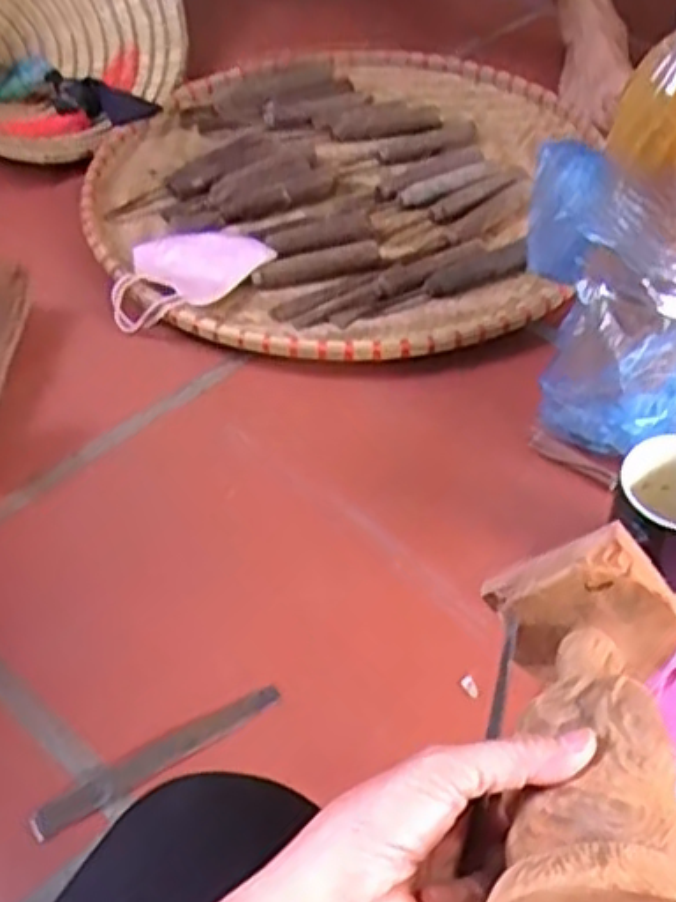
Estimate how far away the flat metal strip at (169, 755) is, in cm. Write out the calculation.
Edge pixels: (31, 827), (278, 690)
True size ≈ 17.0 cm
Apparent size = √((278 − 31)² + (827 − 690)²) = 282 px
Focal length ≈ 1000 px
Depth = focal length × true size ÷ apparent size = 1000 × 17.0 ÷ 282 = 60.3 cm
